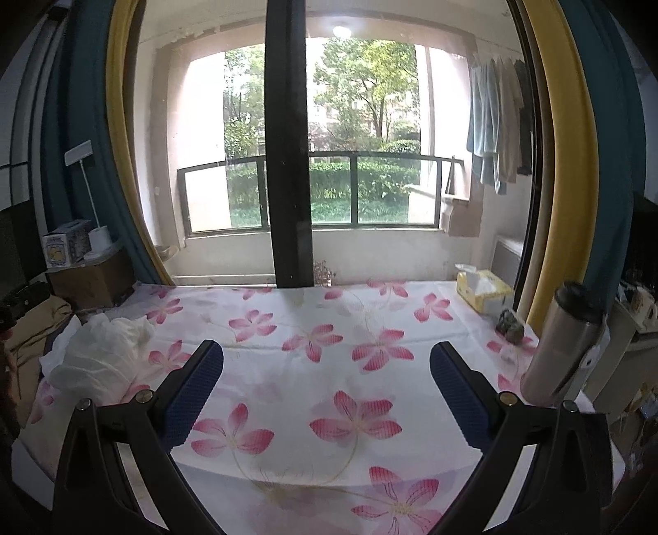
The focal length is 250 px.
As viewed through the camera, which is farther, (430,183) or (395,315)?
(430,183)

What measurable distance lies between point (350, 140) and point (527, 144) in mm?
1257

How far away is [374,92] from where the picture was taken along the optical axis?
5.017 feet

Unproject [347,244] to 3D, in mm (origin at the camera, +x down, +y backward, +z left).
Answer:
(-233, -1972, -156)

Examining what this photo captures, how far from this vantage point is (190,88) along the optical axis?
4.594ft

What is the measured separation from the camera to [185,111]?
149.8 cm

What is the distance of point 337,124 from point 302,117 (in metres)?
1.387

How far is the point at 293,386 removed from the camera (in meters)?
0.326

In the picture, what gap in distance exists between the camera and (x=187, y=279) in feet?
6.735

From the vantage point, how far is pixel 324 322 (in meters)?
0.464

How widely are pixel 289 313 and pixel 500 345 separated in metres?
0.400

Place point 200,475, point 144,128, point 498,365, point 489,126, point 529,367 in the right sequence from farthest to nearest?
point 144,128, point 489,126, point 498,365, point 529,367, point 200,475

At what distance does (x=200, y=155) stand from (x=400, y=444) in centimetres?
217.2

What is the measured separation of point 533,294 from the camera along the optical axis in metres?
0.551

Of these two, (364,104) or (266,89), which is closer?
(266,89)

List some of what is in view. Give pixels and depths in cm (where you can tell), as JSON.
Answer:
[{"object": "steel flask", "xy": [564, 342]}, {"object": "cover", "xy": [354, 371], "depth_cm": 34.9}, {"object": "yellow tissue box", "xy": [483, 290], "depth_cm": 42.6}, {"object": "white garment", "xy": [103, 362]}]

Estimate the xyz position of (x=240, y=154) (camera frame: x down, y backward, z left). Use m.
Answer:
(-0.942, -1.754, 0.677)

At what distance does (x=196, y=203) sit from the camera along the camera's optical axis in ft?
6.348
